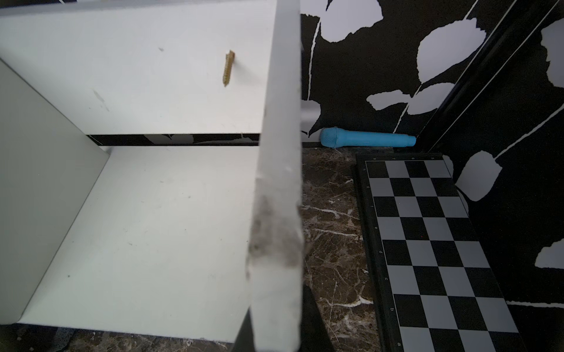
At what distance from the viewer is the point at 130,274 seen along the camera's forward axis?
178 mm

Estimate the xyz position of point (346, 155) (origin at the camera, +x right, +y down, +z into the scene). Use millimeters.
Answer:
(164, -55, 483)

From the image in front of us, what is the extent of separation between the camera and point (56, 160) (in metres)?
0.177

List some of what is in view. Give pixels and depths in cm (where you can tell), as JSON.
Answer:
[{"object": "blue toy microphone", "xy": [366, 142], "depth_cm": 47.7}, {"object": "black-and-white chessboard", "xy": [427, 243], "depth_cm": 33.6}, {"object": "smudged side panel", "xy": [277, 213]}]

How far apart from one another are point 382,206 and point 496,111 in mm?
232

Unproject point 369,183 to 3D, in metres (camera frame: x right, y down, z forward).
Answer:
(0.182, 0.006, 0.398)

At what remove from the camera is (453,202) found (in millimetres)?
366

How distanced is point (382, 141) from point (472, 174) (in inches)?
6.84

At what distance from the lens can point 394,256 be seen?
331mm

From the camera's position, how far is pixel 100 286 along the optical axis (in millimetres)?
164

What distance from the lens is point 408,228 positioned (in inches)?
13.80

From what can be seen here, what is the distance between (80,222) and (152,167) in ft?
0.255

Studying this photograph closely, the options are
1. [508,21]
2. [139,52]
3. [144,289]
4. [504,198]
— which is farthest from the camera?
[504,198]

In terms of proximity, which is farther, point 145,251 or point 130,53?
point 145,251

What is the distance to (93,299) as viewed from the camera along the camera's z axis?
164mm

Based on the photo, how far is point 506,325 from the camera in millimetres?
279

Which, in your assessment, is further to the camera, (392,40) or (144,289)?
(392,40)

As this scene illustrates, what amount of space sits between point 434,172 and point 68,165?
1.815ft
